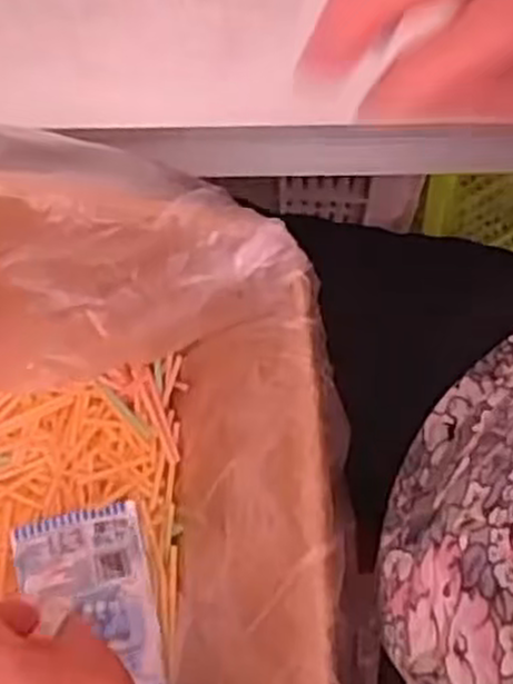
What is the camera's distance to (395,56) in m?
0.23

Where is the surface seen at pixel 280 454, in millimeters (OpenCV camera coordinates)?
(10, 47, 373)

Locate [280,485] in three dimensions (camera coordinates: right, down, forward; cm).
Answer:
(0.9, 5.9, 37.1)

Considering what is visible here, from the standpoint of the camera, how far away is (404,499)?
0.41 m

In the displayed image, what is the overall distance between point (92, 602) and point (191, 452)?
0.314 ft

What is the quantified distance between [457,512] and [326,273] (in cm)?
30.2

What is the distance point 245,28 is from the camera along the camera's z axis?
395 mm

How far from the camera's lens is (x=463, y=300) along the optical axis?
0.60 metres

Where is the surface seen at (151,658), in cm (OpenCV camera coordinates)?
(-5.8, 16.8, 47.7)

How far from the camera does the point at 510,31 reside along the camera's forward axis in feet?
0.74

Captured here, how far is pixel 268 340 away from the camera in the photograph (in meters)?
0.39

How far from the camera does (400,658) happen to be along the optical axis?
0.32 m

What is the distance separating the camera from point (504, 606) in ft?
0.94

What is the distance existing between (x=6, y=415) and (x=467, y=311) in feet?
1.05

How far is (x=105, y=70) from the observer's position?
421mm

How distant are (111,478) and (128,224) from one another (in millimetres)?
193
